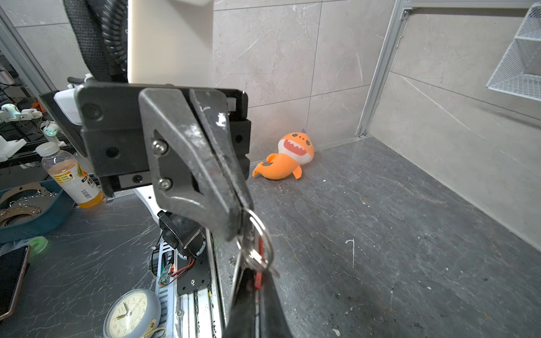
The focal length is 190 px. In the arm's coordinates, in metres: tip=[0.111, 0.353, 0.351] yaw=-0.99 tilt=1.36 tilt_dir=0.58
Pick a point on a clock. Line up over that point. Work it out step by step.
Clock: at (132, 319)
Spot straight below the gripper: (256, 277)
Offset right in the picture ≈ -0.226 m
Offset up in the picture ≈ 0.064 m, ignoring height (the point only appears below the landing spot because of the viewpoint)
Picture right, in the arm's axes = (cos(yaw), sin(yaw)) = (cos(-0.99), sin(-0.99)) = (0.549, -0.836)
Picture up, in the arm's axes = (-sin(yaw), cos(yaw)) = (0.836, 0.549)
Move = offset right · picture right + offset up · picture up = -0.226 · (0.549, -0.836) + 0.064 · (0.836, 0.549) = (-0.071, 0.224) m
Target = tip + move = (0.111, 0.353) + (-0.071, 0.224) = (0.040, 0.577) m
Length of the move = √((-0.071)² + 0.224²) = 0.235 m
Lined up to begin with (within 0.02 m)? 0.235 ≥ 0.02, so no
